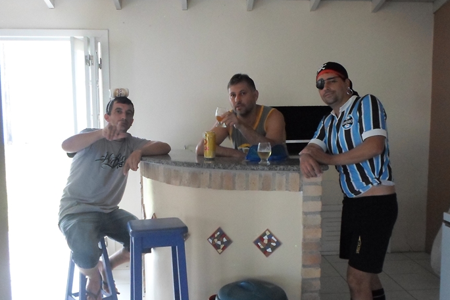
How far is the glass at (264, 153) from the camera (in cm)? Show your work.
Edge pixels: (264, 142), (264, 164)
Actual size ~ 12.0 cm
Size in the image = 164 - 142 = 22 px
Focal length ~ 490 px
Distance = focal length * actual size / size in the image = 490 * 12.0 / 22 = 267.3 cm
